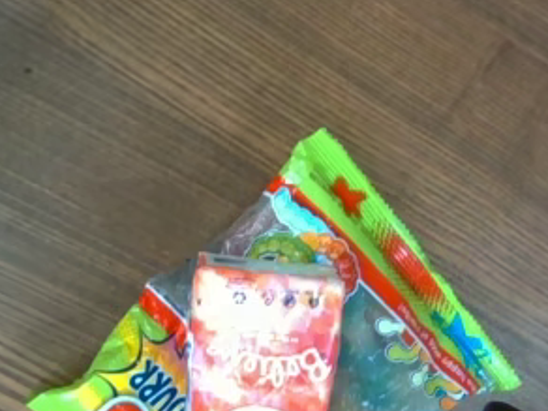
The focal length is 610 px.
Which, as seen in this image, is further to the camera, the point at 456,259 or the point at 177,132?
the point at 456,259

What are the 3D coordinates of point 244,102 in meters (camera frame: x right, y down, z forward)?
(-0.013, -0.043, 0.256)

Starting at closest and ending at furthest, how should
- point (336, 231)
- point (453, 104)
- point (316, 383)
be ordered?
point (316, 383), point (336, 231), point (453, 104)

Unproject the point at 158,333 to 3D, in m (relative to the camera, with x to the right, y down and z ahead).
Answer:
(-0.047, 0.052, 0.242)

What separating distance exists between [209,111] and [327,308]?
0.314 feet

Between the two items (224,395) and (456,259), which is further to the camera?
(456,259)

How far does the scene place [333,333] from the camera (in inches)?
8.37

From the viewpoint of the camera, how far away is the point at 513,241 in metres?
0.292

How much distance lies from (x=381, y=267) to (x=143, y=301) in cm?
9.6

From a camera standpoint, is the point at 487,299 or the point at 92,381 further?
the point at 487,299

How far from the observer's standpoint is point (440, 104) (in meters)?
0.276

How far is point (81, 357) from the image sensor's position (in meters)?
0.252

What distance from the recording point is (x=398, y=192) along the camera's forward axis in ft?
0.908

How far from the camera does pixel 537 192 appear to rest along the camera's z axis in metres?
0.292

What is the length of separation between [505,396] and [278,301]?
0.495ft

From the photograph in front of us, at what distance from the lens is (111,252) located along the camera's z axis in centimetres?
24.9

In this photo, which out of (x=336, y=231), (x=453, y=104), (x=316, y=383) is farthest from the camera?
(x=453, y=104)

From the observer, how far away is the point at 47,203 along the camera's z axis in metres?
0.241

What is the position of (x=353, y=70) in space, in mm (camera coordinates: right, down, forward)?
(32, -56, 265)

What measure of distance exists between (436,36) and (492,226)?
0.284ft

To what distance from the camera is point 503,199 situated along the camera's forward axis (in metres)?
0.288

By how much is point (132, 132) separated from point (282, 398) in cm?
11.9

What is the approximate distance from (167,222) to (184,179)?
0.019 m
